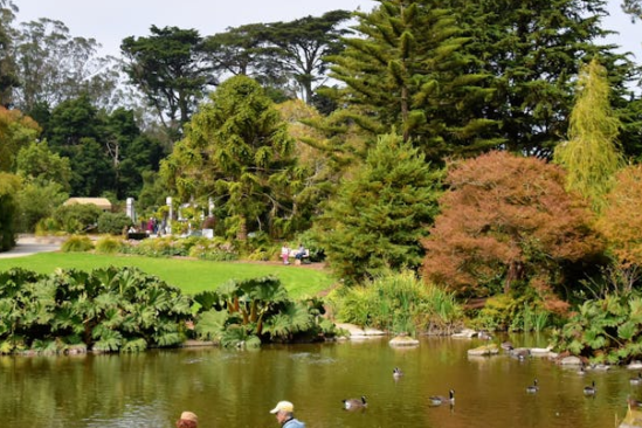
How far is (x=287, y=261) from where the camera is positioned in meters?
39.2

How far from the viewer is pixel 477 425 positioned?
14.5m

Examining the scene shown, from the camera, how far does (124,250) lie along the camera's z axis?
41.6m

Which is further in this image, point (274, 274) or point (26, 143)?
point (26, 143)

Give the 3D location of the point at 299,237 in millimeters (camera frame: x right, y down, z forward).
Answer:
(-871, 968, 40228)

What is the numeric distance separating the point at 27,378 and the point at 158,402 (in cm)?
377

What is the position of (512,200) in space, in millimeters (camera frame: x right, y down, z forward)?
(4707, -347, 24735)

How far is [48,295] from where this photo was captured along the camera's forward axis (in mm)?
21768

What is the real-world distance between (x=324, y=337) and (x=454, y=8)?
16647 mm

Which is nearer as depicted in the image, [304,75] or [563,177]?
[563,177]

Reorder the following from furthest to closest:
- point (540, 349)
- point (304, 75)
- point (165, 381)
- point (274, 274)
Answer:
point (304, 75), point (274, 274), point (540, 349), point (165, 381)

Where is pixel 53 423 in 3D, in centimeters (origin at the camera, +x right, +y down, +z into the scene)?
(-389, 305, 1426)

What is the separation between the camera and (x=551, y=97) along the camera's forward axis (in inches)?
1328

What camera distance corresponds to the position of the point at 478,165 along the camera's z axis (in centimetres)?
2549

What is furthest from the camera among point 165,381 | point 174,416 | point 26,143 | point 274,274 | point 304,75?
point 304,75

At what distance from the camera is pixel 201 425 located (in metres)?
14.0

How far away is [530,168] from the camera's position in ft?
81.7

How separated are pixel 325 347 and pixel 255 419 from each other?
8.35m

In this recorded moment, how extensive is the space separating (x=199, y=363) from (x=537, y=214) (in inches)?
358

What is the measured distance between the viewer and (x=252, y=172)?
43.2 m

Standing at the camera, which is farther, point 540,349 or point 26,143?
point 26,143

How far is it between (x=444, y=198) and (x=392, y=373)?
8.57 metres

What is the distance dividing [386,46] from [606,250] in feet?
41.8
